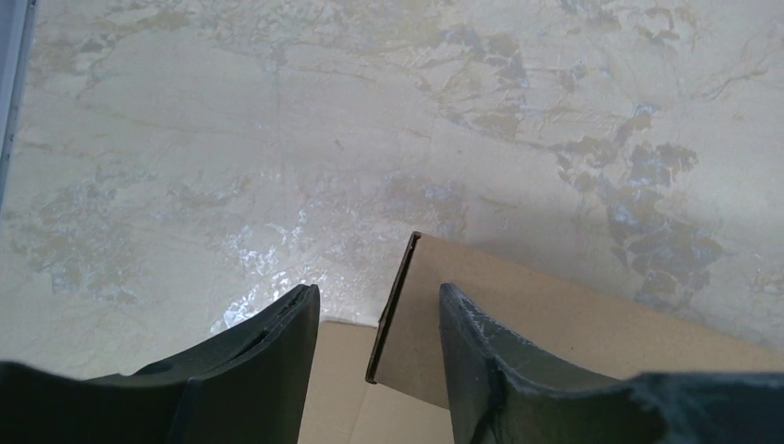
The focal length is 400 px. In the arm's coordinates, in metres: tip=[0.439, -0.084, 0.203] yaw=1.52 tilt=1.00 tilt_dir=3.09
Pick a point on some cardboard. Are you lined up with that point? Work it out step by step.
Cardboard: at (603, 332)
Going straight down, the gripper lands at: (385, 294)
Gap right in the picture: about 0.081 m
Gap up in the picture: about -0.014 m
Picture right, in the arm's axes = (cos(yaw), sin(yaw)) = (cos(1.52), sin(1.52)) = (0.051, 0.999)
Picture up, in the arm's axes = (-sin(yaw), cos(yaw)) = (-0.999, 0.051)
Move = gap right * picture right + gap up * picture up = 0.081 * (0.051, 0.999) + (-0.014) * (-0.999, 0.051) = (0.018, 0.080) m
Target = tip + move = (0.439, -0.084) + (0.018, 0.080) = (0.457, -0.004) m
Distance to move = sqrt(0.018^2 + 0.080^2) = 0.082 m
Lined up (within 0.02 m)? 0.082 >= 0.02, so no
